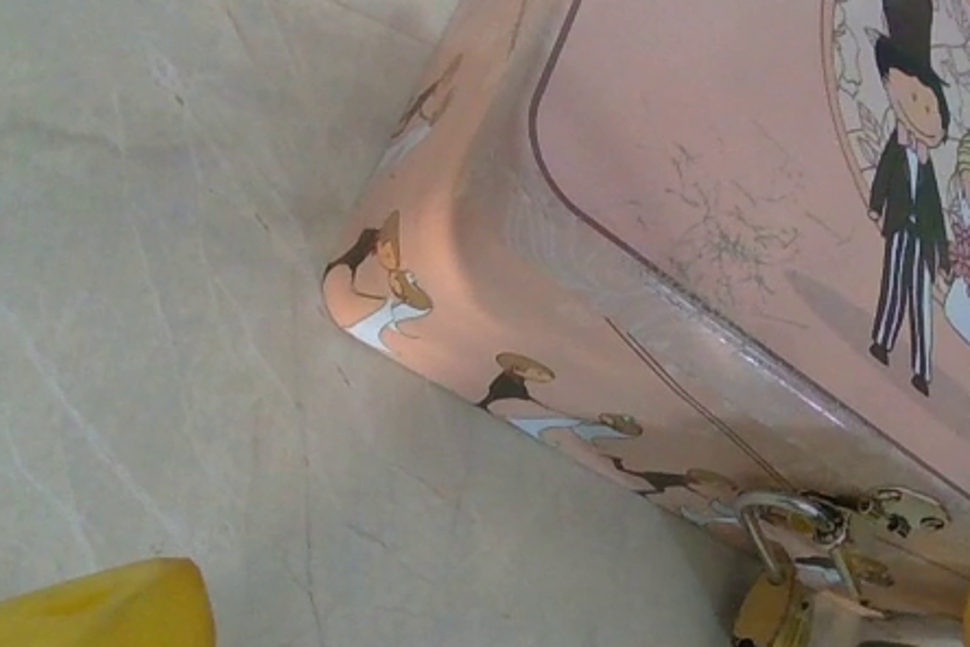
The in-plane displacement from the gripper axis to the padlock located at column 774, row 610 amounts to 53 mm right and 111 mm down.
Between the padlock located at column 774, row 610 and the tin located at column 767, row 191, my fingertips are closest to the tin.
